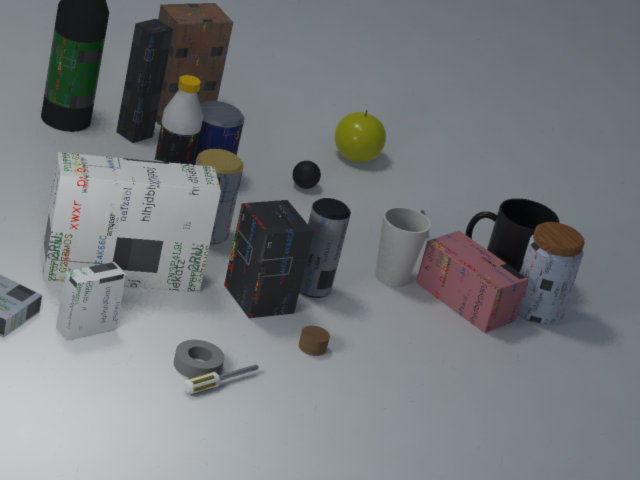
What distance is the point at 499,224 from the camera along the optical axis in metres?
2.810

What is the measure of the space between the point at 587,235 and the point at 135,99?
0.719 meters

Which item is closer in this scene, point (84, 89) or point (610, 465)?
point (610, 465)

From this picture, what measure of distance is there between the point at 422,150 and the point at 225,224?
0.505 metres

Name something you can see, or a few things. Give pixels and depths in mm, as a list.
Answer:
- bottle [181, 124]: 2804 mm

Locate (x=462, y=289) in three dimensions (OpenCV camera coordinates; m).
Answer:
(0.198, 0.069, 2.746)

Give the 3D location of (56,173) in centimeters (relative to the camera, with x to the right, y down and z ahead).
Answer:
(-34.3, -8.6, 257.6)

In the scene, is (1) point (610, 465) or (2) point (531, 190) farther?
(2) point (531, 190)

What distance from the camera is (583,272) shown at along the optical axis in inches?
115.60

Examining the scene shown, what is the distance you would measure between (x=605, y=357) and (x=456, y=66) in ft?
2.851

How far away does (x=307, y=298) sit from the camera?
2.716 m

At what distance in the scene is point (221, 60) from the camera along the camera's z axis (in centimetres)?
303.9

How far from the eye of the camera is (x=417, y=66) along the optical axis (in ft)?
11.250

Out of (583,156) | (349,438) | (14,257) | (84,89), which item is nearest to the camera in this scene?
(349,438)

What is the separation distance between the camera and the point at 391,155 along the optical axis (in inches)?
123.09

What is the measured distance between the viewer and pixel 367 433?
97.49 inches

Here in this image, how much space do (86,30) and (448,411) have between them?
31.66 inches

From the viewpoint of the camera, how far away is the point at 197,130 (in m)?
2.823
